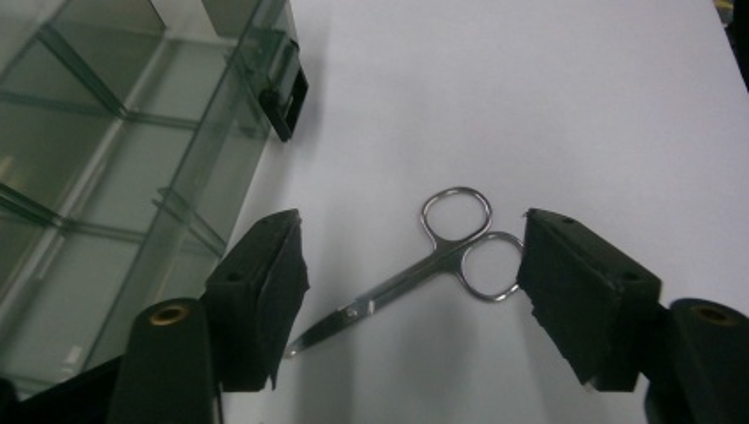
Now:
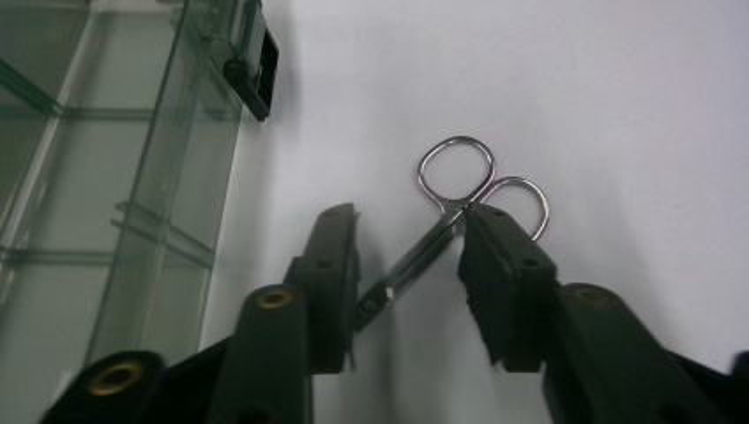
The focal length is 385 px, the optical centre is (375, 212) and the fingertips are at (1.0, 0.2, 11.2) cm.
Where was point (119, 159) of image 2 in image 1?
[164, 158]
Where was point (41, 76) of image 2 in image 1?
[115, 84]
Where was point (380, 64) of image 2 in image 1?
[395, 108]
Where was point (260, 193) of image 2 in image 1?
[273, 202]
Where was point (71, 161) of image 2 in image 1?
[125, 155]
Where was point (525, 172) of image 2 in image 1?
[516, 229]
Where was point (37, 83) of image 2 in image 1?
[112, 89]
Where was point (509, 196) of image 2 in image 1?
[499, 246]
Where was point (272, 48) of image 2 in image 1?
[303, 84]
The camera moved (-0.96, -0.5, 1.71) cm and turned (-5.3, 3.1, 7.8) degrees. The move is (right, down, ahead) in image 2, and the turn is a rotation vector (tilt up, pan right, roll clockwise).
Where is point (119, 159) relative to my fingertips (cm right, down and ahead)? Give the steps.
Same point in image 1: (164, 158)
Lens distortion: small
With the camera's turn undone = (164, 158) rotated by (5.3, -3.1, -7.8) degrees = (125, 151)
Disparity in y = 151 − 159 = -8 px, too small to triangulate
Depth by eye ≈ 12.2 cm
Right of the camera = (x − centre x) × depth ÷ focal length = (119 − 375) × 12.2 ÷ 385 = -8.1 cm
Down from the camera = (y − centre y) × depth ÷ focal length = (159 − 212) × 12.2 ÷ 385 = -1.7 cm
From the fingertips = (right, down, depth) − fingertips = (-8.1, -1.7, 12.2) − (1.0, 0.2, 11.2) = (-9.1, -1.9, 1.0) cm
Would the fingertips close on that exact spot? no
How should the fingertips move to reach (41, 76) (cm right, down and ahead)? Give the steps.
Same point in image 1: (115, 84)
Lens distortion: small, but the shift is too small to rely on once the turn is undone
Depth by eye ≈ 12.2 cm
Right of the camera = (x − centre x) × depth ÷ focal length = (41 − 375) × 12.2 ÷ 385 = -10.6 cm
Down from the camera = (y − centre y) × depth ÷ focal length = (76 − 212) × 12.2 ÷ 385 = -4.3 cm
From the fingertips = (right, down, depth) − fingertips = (-10.6, -4.3, 12.2) − (1.0, 0.2, 11.2) = (-11.6, -4.5, 1.0) cm
Would the fingertips close on that exact spot? no
